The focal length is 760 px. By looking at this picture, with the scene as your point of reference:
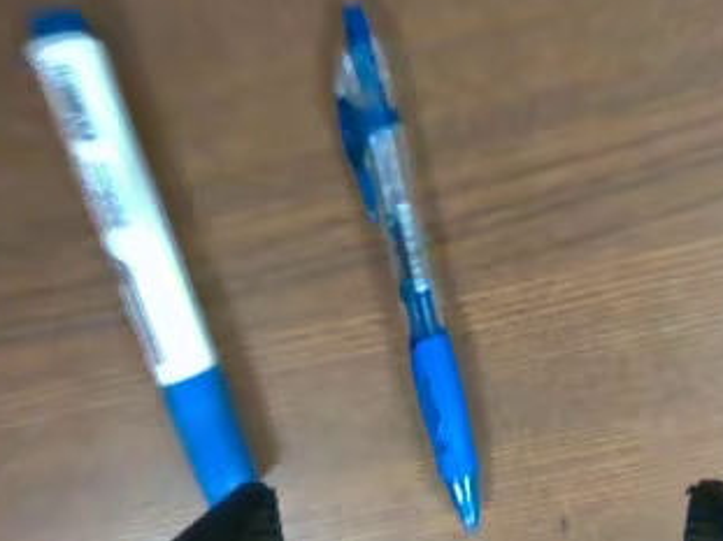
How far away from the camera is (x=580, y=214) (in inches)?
7.85

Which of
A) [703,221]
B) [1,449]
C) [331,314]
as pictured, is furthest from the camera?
[1,449]

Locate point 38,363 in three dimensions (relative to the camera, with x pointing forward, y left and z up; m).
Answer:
(0.232, 0.090, -0.026)

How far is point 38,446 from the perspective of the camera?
0.772 feet

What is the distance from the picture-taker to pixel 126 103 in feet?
0.715

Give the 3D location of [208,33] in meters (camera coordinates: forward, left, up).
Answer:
(0.212, 0.040, 0.064)

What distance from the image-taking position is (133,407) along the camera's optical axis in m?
0.229

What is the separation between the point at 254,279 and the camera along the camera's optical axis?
21.8cm

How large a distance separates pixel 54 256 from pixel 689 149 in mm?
178

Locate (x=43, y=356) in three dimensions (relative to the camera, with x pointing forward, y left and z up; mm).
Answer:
(231, 88, -24)

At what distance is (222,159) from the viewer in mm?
215

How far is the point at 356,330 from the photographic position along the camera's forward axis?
21.4cm

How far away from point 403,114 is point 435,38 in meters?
0.022

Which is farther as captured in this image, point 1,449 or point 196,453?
point 1,449

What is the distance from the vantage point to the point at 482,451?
0.697 ft

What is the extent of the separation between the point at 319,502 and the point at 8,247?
4.45 inches

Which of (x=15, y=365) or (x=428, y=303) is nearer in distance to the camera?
(x=428, y=303)

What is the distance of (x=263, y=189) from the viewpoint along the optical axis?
21.4 cm

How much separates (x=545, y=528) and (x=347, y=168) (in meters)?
0.116

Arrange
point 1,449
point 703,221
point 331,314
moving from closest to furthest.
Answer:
point 703,221
point 331,314
point 1,449

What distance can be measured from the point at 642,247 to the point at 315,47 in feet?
0.342

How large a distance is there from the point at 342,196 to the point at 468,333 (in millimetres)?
51
